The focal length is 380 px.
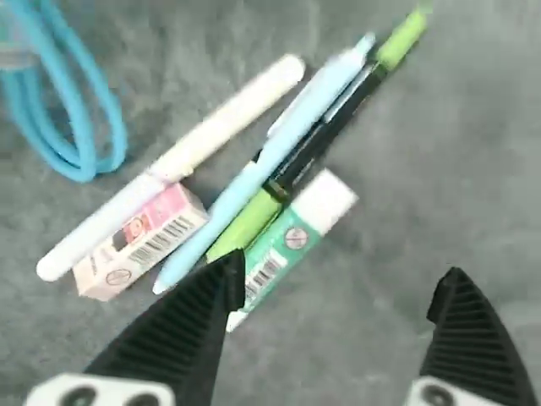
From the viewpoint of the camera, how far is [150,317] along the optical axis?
94mm

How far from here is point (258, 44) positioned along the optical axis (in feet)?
0.53

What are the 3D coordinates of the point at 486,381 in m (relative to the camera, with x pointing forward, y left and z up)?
(0.079, -0.043, -0.037)

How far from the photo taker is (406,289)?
0.19m

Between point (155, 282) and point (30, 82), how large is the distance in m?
0.10

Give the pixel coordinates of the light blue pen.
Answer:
[270,161]

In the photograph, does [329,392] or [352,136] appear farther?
[329,392]

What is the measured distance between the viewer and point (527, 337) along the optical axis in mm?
198

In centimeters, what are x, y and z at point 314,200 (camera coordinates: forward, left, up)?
(15.8, -1.5, 0.1)

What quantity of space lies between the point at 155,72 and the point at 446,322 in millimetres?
141

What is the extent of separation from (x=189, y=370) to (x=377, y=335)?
0.425 feet

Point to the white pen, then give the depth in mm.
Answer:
(170, 169), 157 mm

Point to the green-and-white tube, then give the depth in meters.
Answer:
(292,238), 0.159 meters

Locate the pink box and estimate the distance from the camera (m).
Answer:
(139, 241), 0.153 m

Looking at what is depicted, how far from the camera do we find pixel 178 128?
0.537ft

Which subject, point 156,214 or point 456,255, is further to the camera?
point 456,255

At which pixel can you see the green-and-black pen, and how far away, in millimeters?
(338, 118), 160 millimeters

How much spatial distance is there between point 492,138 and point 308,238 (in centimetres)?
10.0

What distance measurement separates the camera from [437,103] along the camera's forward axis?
173 mm

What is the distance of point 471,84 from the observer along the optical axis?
0.17 m

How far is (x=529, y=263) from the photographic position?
0.625 feet
